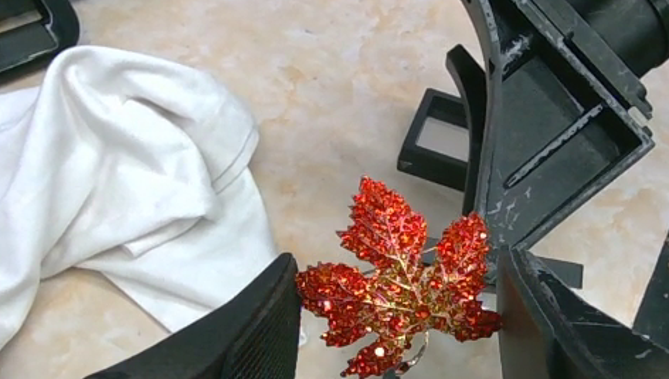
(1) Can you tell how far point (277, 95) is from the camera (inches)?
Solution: 16.8 inches
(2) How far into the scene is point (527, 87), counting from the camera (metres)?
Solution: 0.234 metres
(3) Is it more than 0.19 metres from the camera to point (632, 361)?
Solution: no
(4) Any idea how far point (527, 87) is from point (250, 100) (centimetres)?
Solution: 23.1 centimetres
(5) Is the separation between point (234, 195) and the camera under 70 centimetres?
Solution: yes
